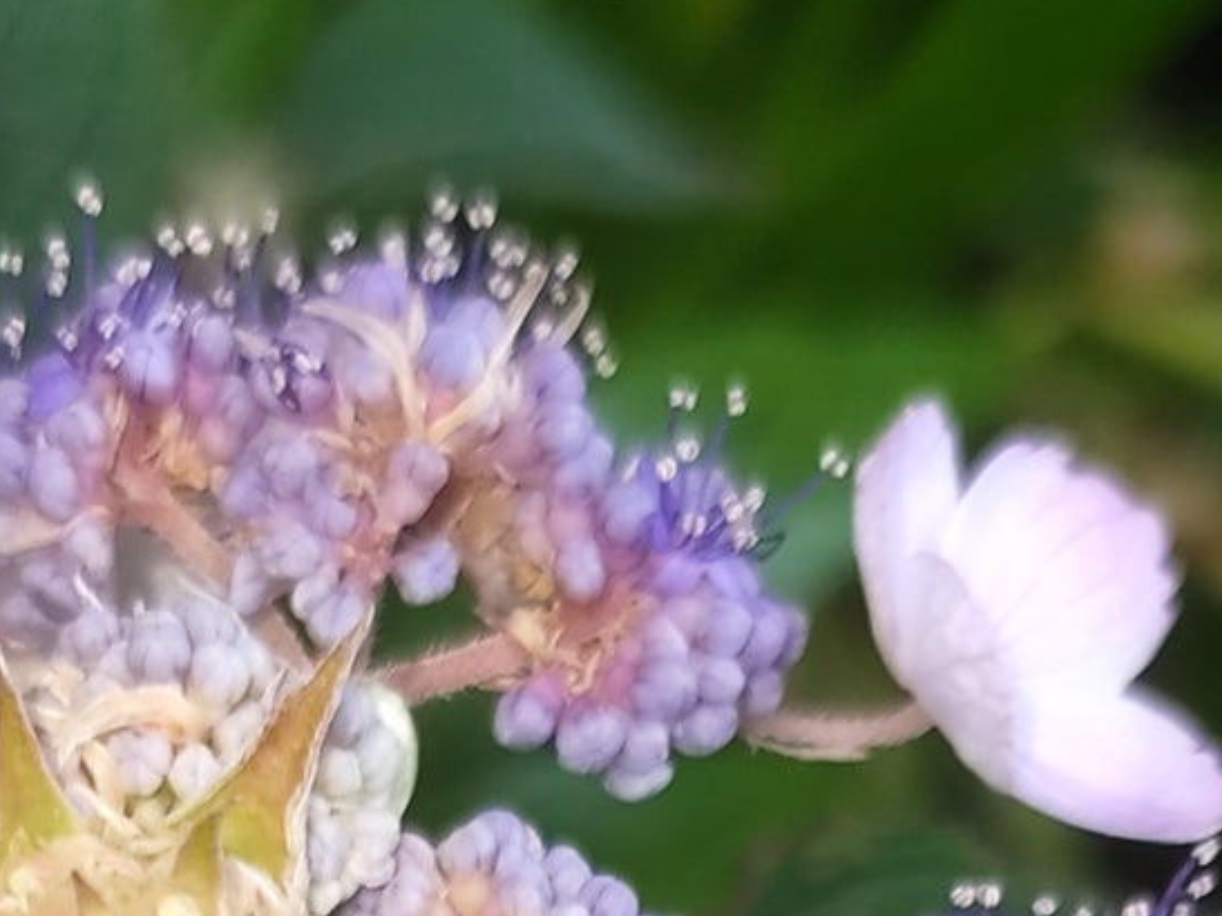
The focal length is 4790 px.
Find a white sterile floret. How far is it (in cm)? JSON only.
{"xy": [1035, 628], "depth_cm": 24.4}
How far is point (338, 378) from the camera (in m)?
0.236
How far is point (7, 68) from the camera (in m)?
0.300
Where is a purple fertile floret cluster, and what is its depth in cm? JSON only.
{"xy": [376, 485], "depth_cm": 23.5}
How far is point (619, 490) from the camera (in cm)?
23.6
